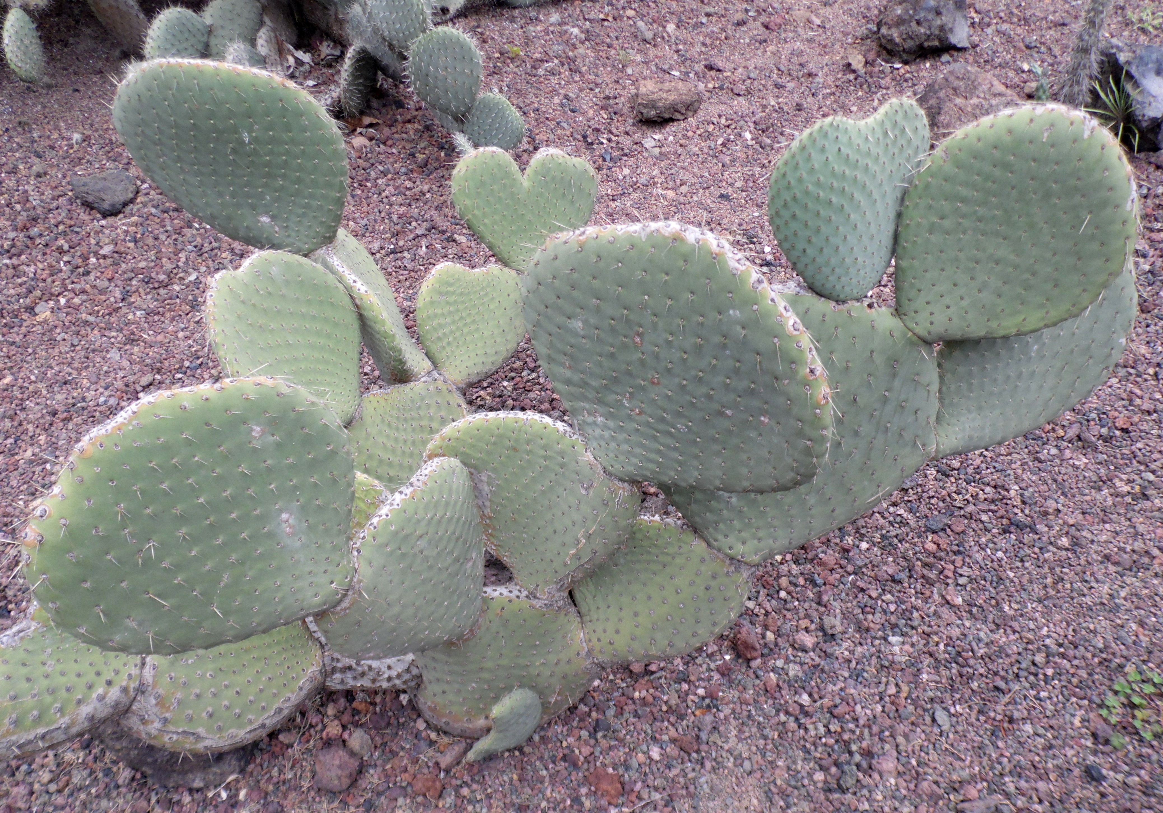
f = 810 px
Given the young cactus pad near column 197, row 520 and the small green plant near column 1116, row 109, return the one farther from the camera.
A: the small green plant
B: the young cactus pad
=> A
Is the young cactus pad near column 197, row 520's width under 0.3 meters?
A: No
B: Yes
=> B
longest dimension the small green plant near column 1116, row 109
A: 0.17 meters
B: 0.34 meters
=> A
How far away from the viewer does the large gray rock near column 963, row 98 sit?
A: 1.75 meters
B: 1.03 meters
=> A
